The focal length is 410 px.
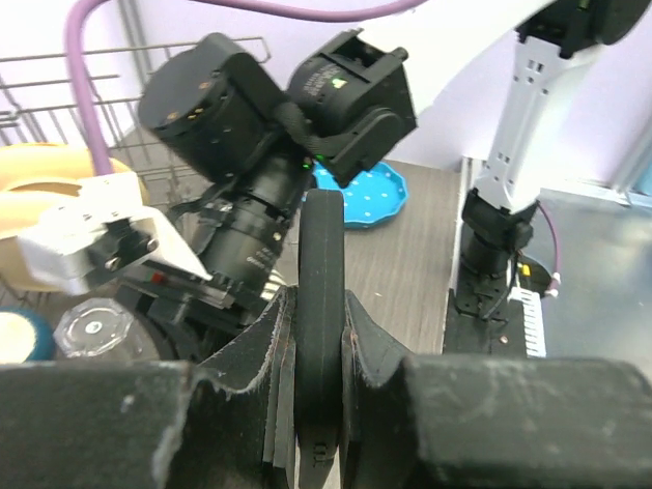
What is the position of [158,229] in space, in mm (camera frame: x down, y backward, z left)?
(-7, -193, 80)

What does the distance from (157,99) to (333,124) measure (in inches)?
4.03

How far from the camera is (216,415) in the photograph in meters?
0.041

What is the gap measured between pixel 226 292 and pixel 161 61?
0.870 metres

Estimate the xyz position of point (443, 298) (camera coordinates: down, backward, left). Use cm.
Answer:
(7.8, -58.3, -16.8)

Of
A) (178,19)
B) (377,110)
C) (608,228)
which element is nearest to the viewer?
(377,110)

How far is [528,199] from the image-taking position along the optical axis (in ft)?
1.618

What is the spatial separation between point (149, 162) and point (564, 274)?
0.758 m

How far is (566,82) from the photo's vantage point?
15.06 inches

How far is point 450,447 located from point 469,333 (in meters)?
0.550

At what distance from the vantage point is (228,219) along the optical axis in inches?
9.73

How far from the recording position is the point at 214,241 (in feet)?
0.806

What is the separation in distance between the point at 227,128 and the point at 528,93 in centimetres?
32.7

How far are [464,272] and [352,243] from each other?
0.579 feet

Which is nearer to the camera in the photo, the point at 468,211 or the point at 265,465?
the point at 265,465

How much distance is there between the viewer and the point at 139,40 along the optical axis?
865 mm

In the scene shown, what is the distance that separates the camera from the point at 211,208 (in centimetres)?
25.0

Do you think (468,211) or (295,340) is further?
(468,211)

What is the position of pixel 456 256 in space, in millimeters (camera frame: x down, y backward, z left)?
(19, -640, -206)

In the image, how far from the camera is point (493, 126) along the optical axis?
79.2 centimetres

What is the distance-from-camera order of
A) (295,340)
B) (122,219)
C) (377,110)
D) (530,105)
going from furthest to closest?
(530,105)
(377,110)
(122,219)
(295,340)

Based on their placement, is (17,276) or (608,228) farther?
(608,228)

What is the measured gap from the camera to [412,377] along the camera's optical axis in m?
0.035
